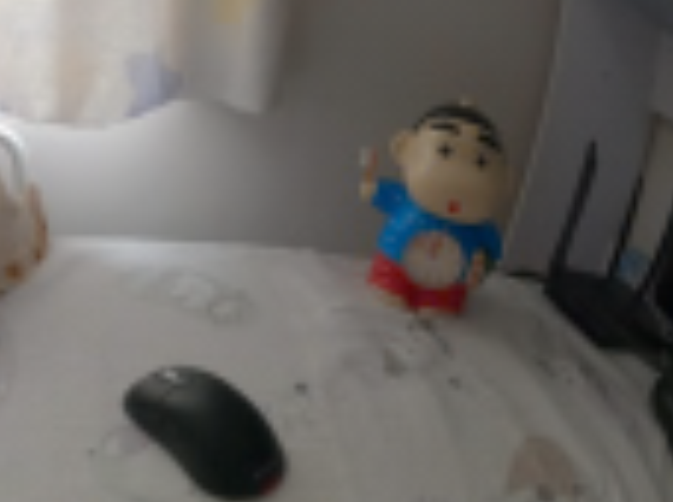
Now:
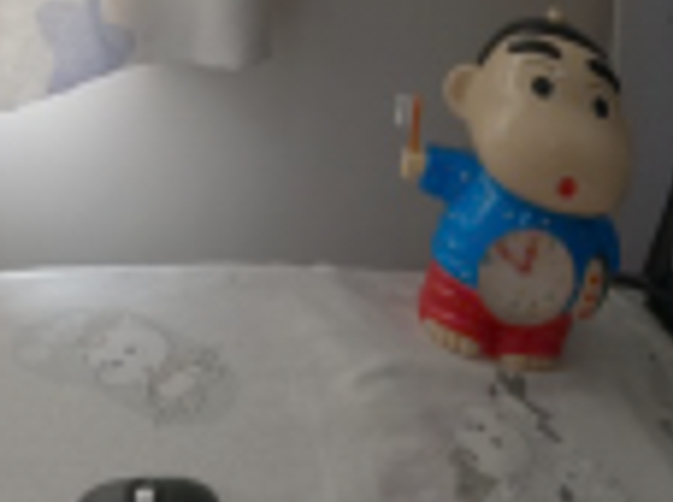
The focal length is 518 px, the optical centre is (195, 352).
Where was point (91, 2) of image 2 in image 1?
[158, 52]
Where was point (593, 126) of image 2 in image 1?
[475, 173]
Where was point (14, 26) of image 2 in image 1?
[110, 68]
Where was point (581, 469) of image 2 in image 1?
[467, 372]
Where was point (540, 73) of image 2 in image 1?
[444, 143]
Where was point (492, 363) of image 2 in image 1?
[413, 311]
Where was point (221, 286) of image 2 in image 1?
[244, 258]
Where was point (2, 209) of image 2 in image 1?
[63, 197]
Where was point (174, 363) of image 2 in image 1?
[221, 297]
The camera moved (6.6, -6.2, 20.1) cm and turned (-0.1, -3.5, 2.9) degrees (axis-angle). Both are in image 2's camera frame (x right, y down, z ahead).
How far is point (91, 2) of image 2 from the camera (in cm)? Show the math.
Same point in image 1: (158, 52)
Lens distortion: too large to triangulate
Depth by eye ≈ 39.3 cm
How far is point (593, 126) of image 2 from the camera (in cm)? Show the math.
Same point in image 1: (475, 173)
Lens distortion: too large to triangulate
Depth by eye ≈ 18.2 cm
